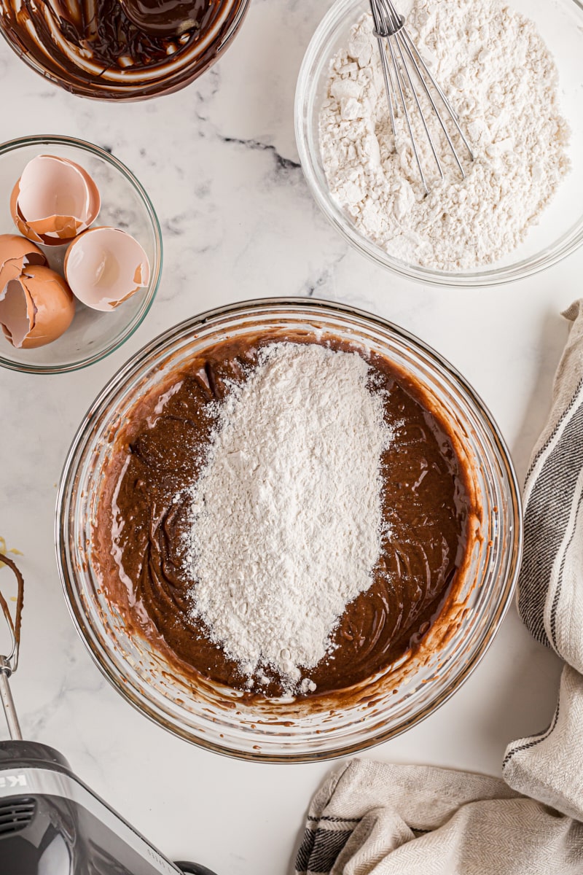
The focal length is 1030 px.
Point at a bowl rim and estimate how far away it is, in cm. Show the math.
Position in the image: (65, 520)
Edges: (57, 493), (516, 573)
Apparent size = √((516 - 57)² + (573 - 493)²) = 466 px
Real size ≈ 24.8 cm
Depth = focal length · real size / apparent size = 1030 · 24.8 / 466 = 54.8 cm
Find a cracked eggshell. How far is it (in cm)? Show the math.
Position in the image: (53, 200)
Edges: (31, 240), (75, 163)
Apparent size = √((75 - 31)² + (240 - 163)²) = 89 px
Real size ≈ 4.5 cm
Depth = focal length · real size / apparent size = 1030 · 4.5 / 89 = 52.1 cm
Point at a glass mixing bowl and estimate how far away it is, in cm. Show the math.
Position in the image: (381, 690)
Edges: (60, 550), (517, 557)
Apparent size = √((517 - 60)² + (557 - 550)²) = 457 px
Real size ≈ 24.9 cm
Depth = focal length · real size / apparent size = 1030 · 24.9 / 457 = 56.1 cm
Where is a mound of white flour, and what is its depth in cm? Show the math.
Position in the image: (289, 508)
Edges: (250, 684), (318, 345)
Apparent size = √((318 - 250)² + (684 - 345)²) = 346 px
Real size ≈ 18.1 cm
Depth = focal length · real size / apparent size = 1030 · 18.1 / 346 = 53.9 cm
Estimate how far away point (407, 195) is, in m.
0.549
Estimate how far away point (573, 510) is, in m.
0.570
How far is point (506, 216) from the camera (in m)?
0.552
